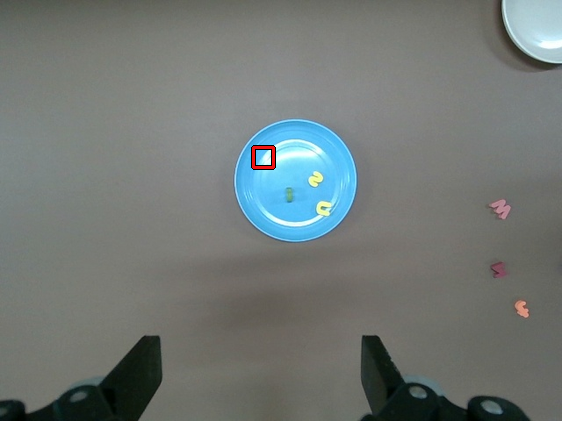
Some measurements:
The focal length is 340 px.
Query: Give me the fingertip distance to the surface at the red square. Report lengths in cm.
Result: 43.0
